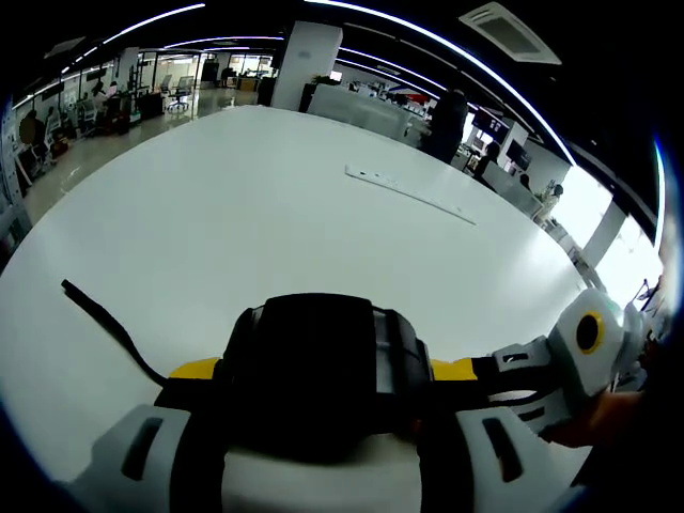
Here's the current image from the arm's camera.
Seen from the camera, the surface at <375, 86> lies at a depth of 4649 mm.
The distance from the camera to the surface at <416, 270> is 232 mm.
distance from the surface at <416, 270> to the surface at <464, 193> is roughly 499 mm
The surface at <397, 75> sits 4327 mm from the camera.
